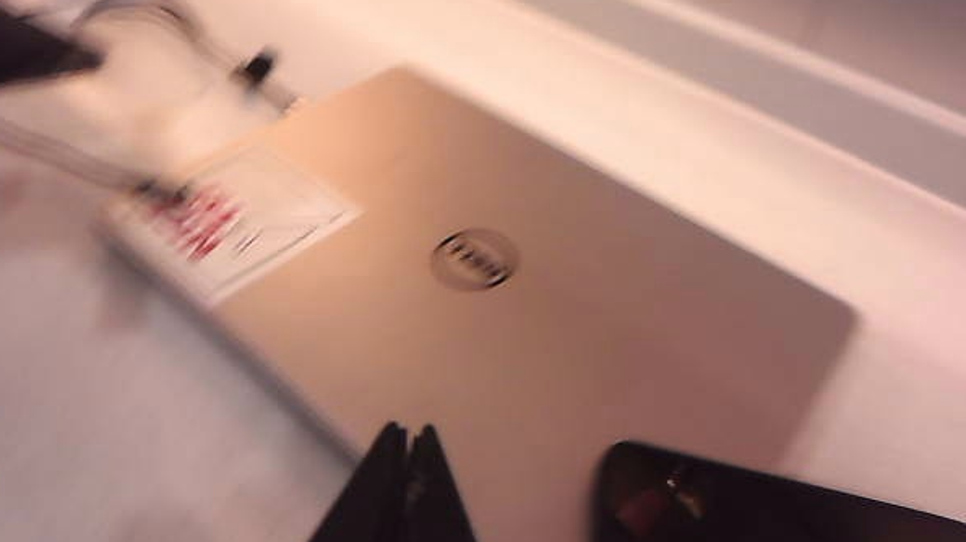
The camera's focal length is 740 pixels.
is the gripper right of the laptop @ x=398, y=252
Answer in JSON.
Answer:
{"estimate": true}
